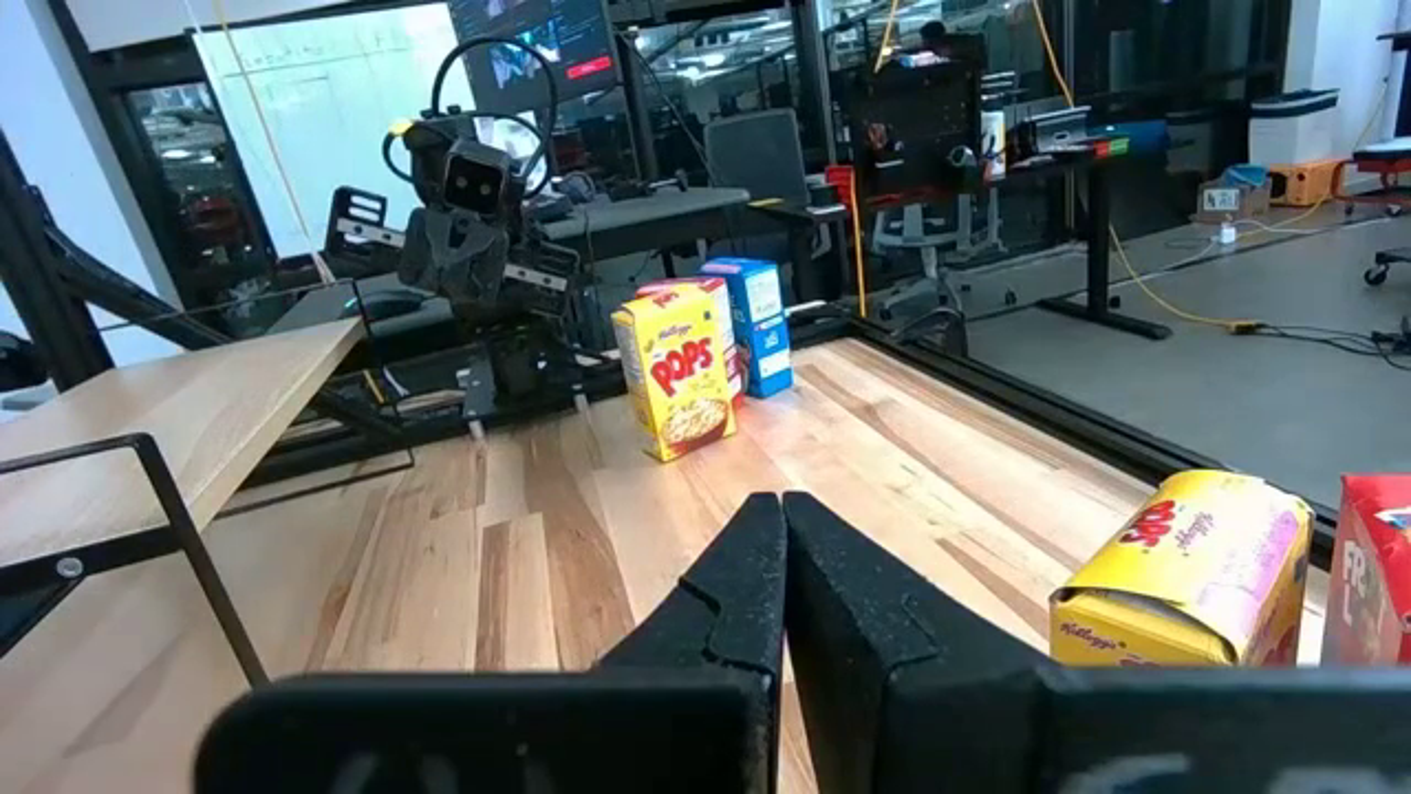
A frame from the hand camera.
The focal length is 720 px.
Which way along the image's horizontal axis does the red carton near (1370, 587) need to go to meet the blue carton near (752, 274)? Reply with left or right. left
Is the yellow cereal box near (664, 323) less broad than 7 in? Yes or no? yes
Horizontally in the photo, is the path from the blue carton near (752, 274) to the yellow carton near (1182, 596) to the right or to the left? right
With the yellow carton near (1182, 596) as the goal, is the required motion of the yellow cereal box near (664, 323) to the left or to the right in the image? right
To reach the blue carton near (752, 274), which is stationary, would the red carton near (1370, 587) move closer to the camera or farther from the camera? farther
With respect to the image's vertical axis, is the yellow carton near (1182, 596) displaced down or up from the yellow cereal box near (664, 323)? down
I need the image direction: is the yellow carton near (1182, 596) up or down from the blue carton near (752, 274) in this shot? down
